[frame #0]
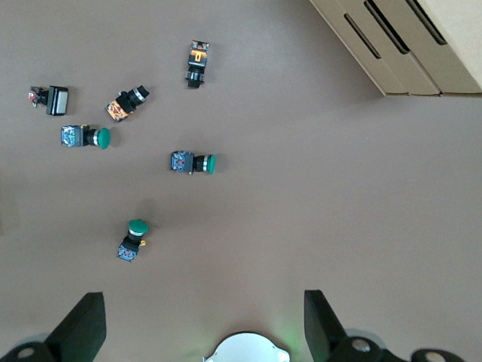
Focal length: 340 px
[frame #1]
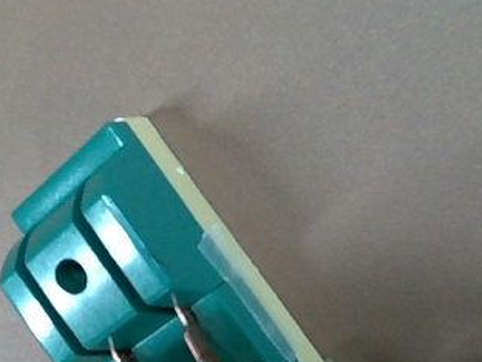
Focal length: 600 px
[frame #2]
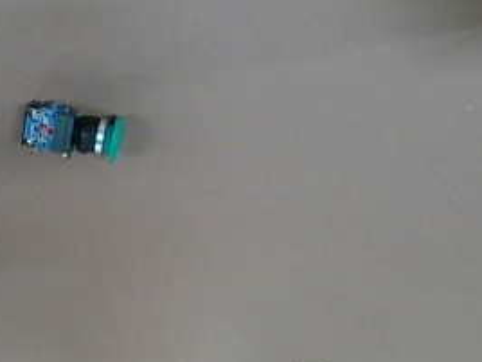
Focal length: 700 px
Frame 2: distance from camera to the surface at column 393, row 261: 65.3 centimeters
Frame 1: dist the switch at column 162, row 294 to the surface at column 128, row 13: 8.6 centimeters
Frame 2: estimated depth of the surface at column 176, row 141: 58.5 centimeters
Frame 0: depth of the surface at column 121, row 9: 56.2 centimeters
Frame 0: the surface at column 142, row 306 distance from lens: 71.1 centimeters
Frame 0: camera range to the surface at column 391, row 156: 65.5 centimeters
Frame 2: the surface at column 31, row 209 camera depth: 59.0 centimeters
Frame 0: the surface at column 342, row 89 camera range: 61.8 centimeters
